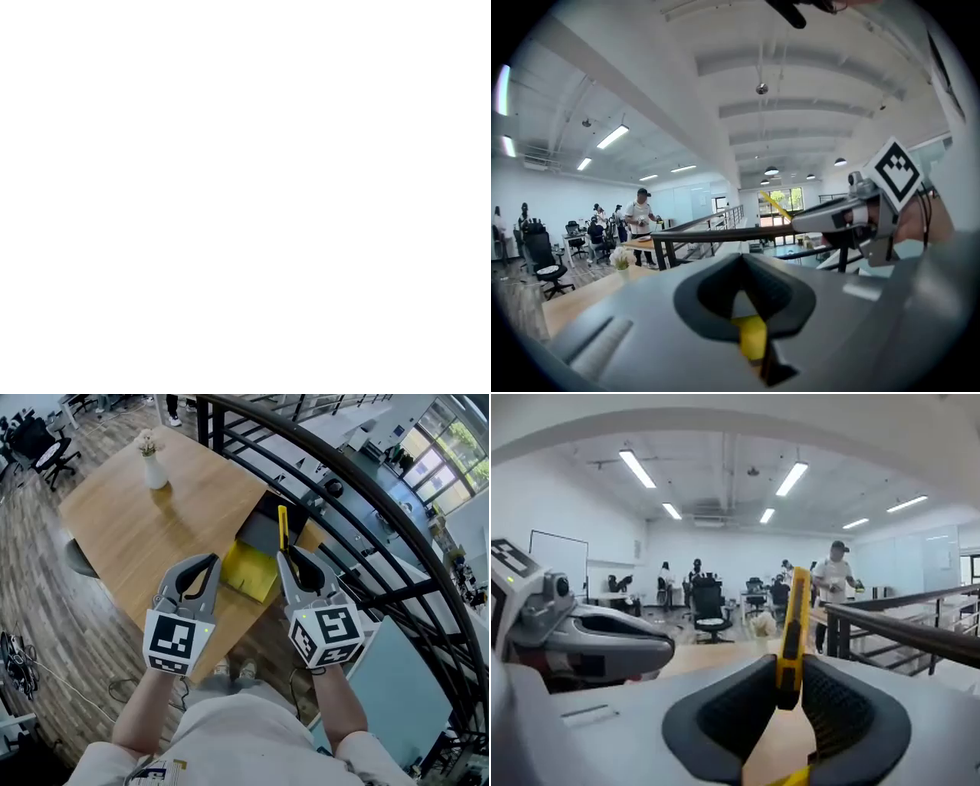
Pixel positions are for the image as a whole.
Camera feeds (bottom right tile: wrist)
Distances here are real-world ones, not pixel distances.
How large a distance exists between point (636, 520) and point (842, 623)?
629.6cm

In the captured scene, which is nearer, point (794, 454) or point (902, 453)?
point (902, 453)

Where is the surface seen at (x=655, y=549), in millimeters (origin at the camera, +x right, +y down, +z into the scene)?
(-2604, -1206, 5984)

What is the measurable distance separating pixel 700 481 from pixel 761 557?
107.83 inches

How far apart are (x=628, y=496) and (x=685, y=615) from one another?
3.581 meters

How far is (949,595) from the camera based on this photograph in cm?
110.9

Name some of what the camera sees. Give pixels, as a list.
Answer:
- knife (792, 620)

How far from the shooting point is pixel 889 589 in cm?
418.6

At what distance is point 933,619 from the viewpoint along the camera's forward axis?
115.9cm

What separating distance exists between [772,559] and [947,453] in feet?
15.893

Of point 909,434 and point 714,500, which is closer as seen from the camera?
point 909,434

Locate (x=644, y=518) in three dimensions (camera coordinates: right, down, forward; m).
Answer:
(-3.091, -2.229, 5.874)

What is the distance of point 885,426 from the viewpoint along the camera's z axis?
0.825 meters

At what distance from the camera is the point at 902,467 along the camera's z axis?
966 mm

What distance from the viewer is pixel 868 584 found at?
4.909 m

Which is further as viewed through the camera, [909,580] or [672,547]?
[672,547]

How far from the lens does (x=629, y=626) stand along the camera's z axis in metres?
0.178

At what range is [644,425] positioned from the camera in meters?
0.949
